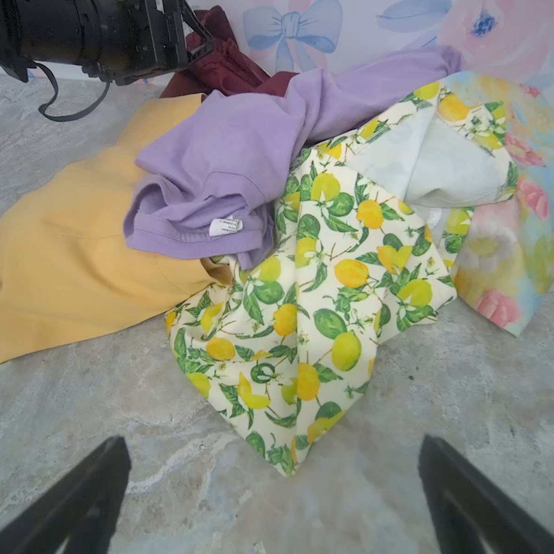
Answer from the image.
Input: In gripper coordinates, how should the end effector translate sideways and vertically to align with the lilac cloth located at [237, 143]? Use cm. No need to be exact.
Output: left 3cm and up 6cm
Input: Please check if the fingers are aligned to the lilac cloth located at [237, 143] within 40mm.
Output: no
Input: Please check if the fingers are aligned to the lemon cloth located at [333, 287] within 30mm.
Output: no
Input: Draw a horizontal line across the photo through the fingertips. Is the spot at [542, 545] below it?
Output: yes
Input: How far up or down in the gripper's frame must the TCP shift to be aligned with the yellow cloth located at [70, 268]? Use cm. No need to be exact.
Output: down 2cm
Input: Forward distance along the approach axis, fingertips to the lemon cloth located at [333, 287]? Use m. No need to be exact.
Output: approx. 0.13m
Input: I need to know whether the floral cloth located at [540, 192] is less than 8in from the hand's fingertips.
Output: no
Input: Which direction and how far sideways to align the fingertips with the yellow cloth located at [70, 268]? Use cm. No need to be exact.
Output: left 16cm
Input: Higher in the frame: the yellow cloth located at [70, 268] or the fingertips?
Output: the yellow cloth located at [70, 268]
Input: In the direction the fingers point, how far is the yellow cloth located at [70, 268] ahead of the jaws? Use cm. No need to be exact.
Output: approx. 17cm
